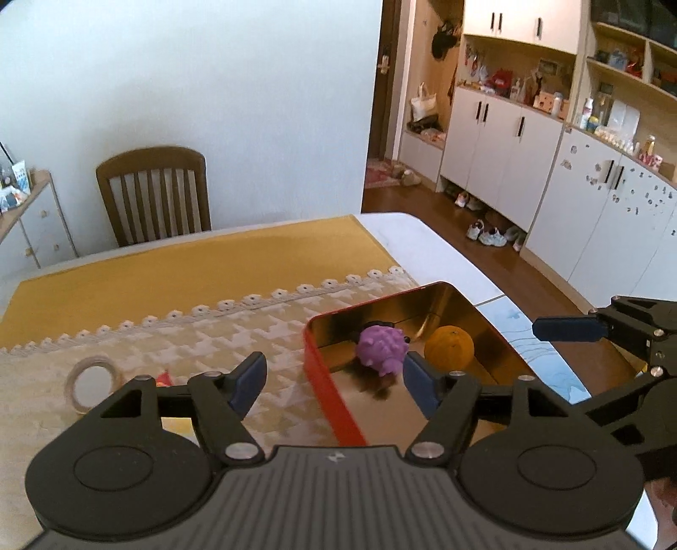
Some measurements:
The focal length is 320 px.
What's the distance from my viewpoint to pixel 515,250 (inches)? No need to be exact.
Around 77in.
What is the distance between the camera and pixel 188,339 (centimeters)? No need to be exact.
Around 34cm.
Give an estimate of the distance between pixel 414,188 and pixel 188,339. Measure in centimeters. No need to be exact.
Around 261cm.
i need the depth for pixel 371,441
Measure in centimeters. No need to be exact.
Around 26cm.
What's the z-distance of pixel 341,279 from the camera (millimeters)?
Around 441mm.
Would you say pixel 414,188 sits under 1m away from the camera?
No.
